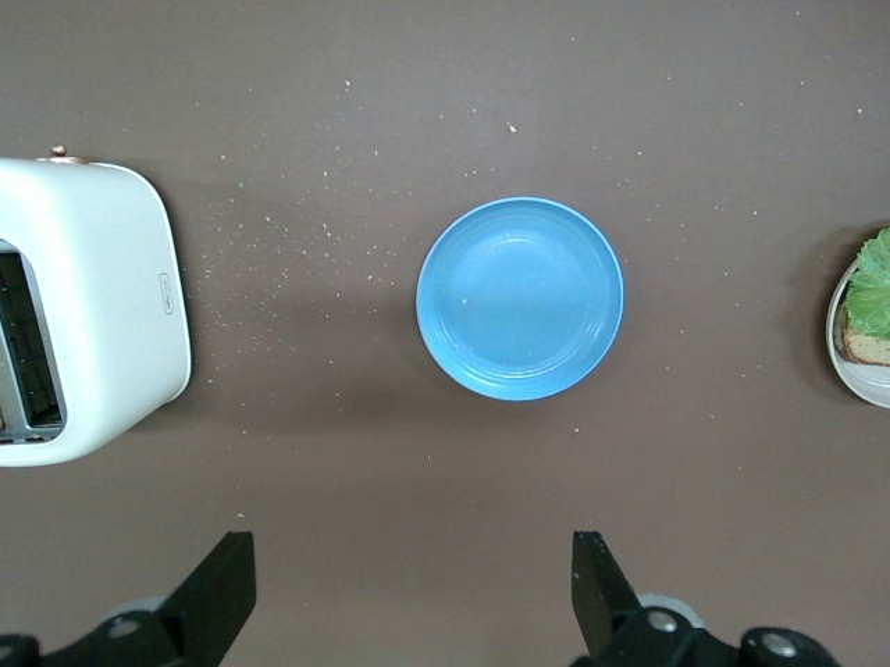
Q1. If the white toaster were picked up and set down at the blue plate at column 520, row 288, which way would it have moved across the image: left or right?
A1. right

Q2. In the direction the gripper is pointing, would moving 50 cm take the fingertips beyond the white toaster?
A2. Yes.

